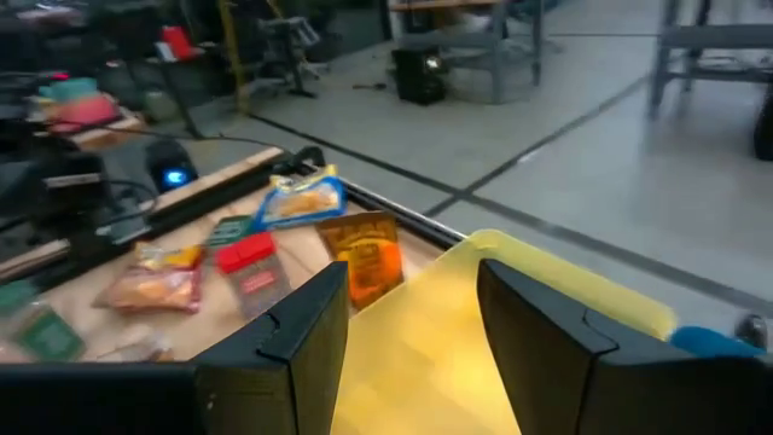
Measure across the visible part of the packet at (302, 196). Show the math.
True span: about 13.5 cm
Endpoints: (261, 204), (343, 189)
Span in pixels = sqrt((343 - 261)^2 + (204 - 189)^2) = 83 px
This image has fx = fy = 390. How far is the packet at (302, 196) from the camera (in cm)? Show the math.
Depth = focal length * true span / span in pixels = 390 * 13.5 / 83 = 63.4 cm
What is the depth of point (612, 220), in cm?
182.2
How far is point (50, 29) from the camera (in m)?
3.321
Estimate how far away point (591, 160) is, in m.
2.309
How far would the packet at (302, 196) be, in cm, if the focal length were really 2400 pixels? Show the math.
Depth = focal length * true span / span in pixels = 2400 * 13.5 / 83 = 390.4 cm
